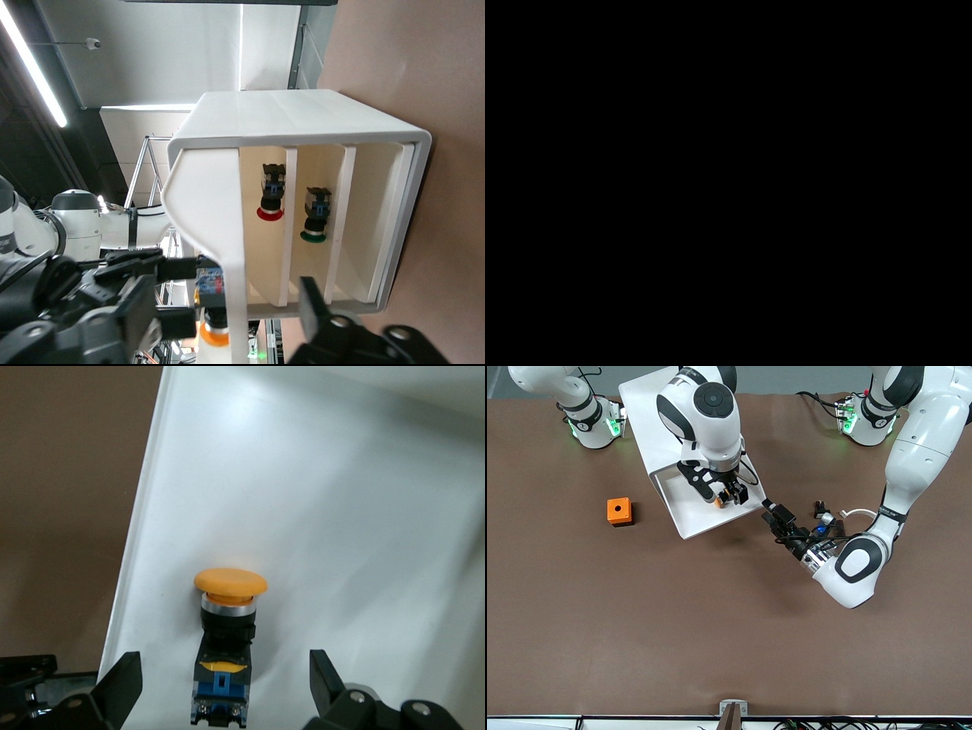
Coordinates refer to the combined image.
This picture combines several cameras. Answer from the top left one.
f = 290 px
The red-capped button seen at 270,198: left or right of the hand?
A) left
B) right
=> B
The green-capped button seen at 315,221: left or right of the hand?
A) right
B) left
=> A
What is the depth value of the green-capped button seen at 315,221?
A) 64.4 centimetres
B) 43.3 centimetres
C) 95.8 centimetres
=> B
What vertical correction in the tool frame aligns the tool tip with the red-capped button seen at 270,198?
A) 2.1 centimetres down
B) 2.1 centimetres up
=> B
